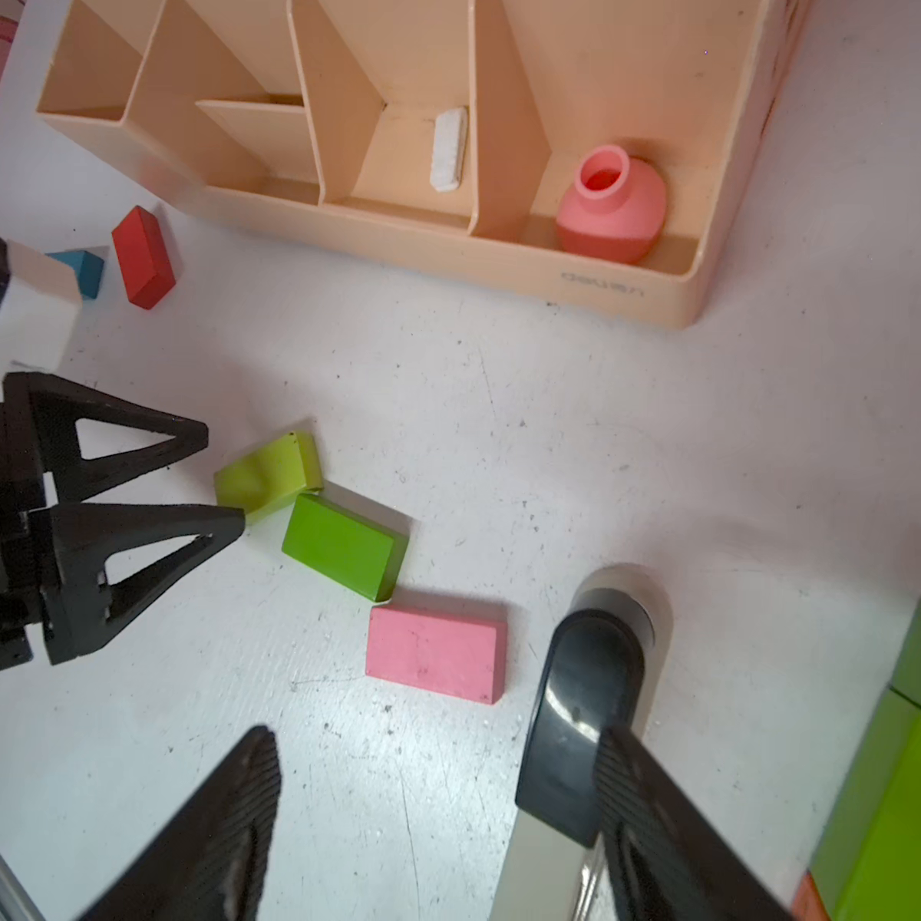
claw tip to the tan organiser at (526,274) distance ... 6.6 inches.
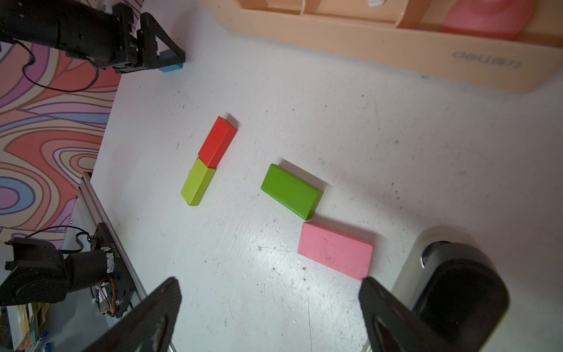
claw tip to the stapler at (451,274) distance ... 3.4 inches.
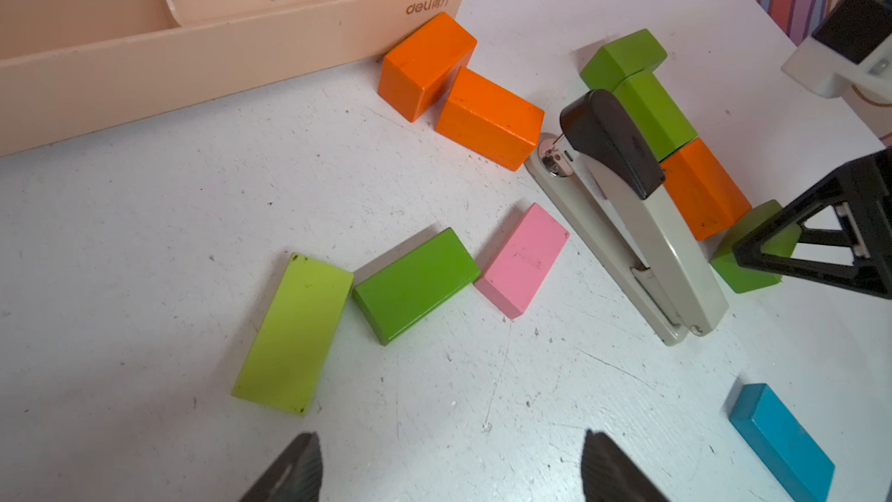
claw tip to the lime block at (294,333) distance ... 3.8 inches.
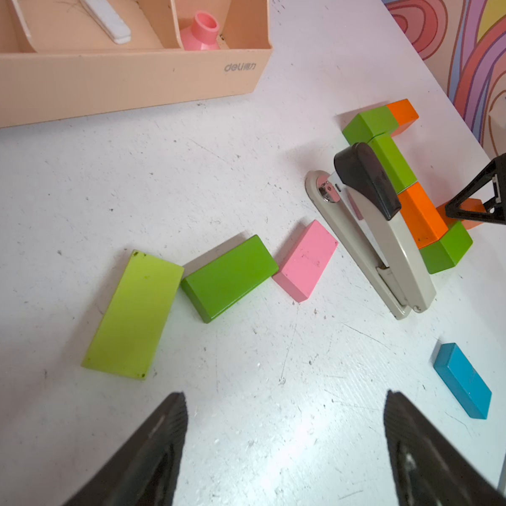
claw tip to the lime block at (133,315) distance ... 3.7 inches.
